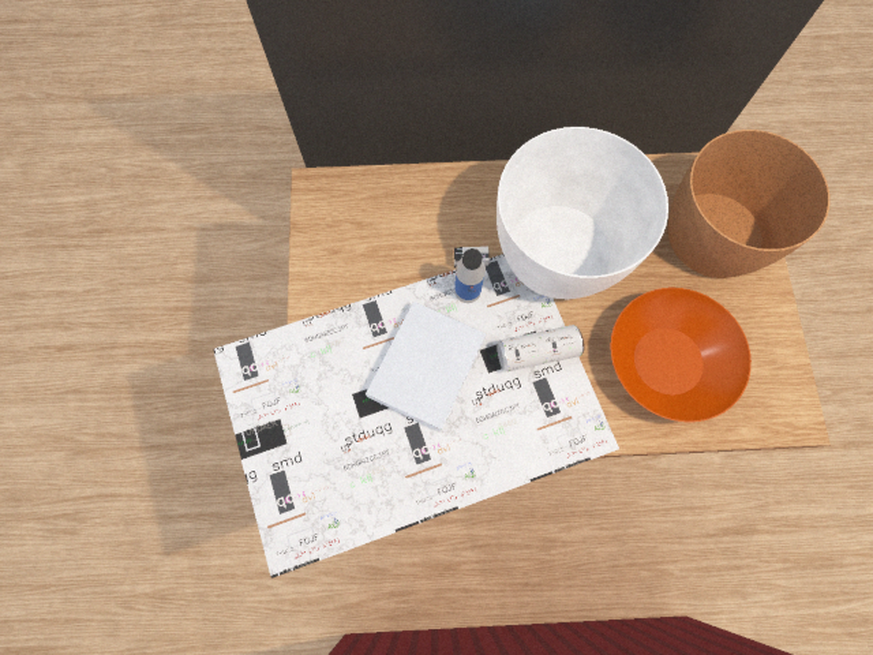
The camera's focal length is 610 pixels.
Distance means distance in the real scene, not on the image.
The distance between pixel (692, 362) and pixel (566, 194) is 14 inches.
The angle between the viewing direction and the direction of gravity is 18°.
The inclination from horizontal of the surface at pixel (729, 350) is 45°.
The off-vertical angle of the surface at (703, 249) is 5°.
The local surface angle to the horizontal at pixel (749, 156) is 85°.
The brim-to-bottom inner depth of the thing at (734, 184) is 6 inches.
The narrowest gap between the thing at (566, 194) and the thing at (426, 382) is 4 inches.
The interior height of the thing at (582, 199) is 7 inches.
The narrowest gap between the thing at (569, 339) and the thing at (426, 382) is 1 inch.
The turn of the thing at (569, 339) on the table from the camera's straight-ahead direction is 77°.
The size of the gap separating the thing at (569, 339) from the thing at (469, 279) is 3 inches.
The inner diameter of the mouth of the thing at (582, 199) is 10 inches.
